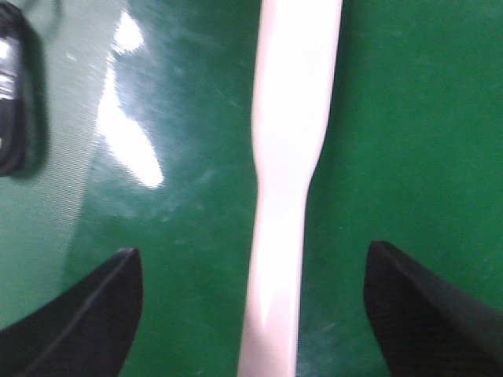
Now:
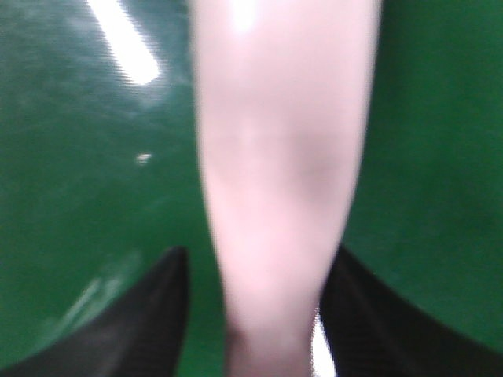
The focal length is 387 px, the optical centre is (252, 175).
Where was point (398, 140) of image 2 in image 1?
[353, 144]
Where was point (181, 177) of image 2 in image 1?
[219, 161]
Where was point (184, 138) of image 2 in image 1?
[224, 137]
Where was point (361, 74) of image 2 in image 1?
[326, 81]
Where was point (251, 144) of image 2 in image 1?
[274, 108]
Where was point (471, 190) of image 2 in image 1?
[399, 178]
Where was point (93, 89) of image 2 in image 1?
[173, 105]
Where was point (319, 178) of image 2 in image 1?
[307, 129]
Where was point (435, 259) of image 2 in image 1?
[381, 225]
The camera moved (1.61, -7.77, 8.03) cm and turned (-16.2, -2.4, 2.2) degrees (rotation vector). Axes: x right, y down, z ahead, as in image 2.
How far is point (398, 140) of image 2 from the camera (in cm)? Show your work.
Match in image 1: (353, 144)
Lens distortion: small
With the camera's turn undone = (353, 144) rotated by (16.2, 2.4, -2.2) degrees = (375, 22)
Disparity in y = 22 - 140 = -118 px
Pixels from centre = 22 - 175 = -153 px
Depth = (focal length · move down - pixels from centre · move ahead) / disparity = (387 · (-7.77) - (-153) · 8.03) / (-118) = (-3006.99 - (-1228.59)) / (-118) = -1778.4 / (-118) = 15.1 cm
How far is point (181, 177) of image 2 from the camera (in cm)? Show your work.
Match in image 1: (219, 161)
Lens distortion: small
With the camera's turn undone = (219, 161) rotated by (16.2, 2.4, -2.2) degrees = (231, 49)
Disparity in y = 49 - 177 = -128 px
Pixels from centre = 49 - 175 = -126 px
Depth = (focal length · move down - pixels from centre · move ahead) / disparity = (387 · (-7.77) - (-126) · 8.03) / (-128) = (-3006.99 - (-1011.78)) / (-128) = -1995.21 / (-128) = 15.6 cm
